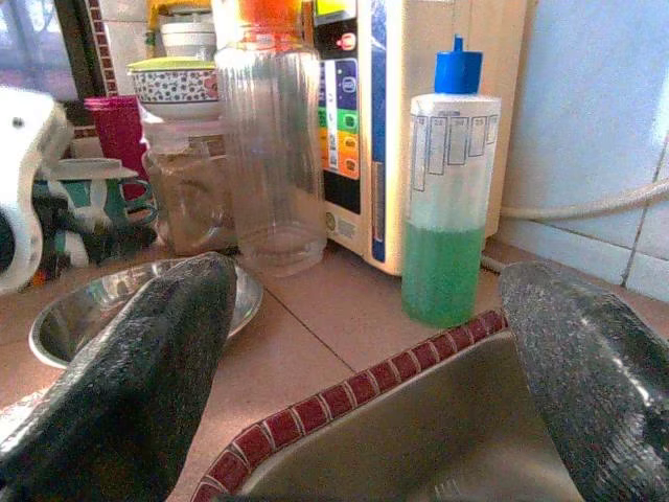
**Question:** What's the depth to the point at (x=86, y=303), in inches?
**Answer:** about 13.2 in

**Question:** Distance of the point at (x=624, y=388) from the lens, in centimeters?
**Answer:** about 6.1 cm

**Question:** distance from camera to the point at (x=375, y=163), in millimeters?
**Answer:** about 346 mm

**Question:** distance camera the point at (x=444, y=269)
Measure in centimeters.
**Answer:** about 31.1 cm

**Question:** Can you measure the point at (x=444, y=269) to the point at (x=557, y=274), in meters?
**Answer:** about 0.226 m

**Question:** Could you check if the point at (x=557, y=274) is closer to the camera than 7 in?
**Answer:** yep

